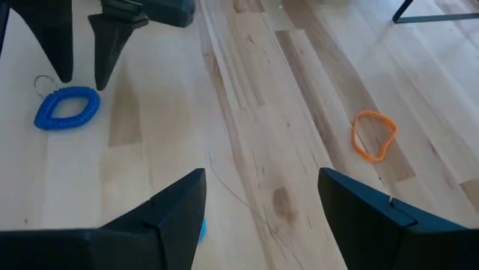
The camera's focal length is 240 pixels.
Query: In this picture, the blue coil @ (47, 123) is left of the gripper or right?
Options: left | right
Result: left
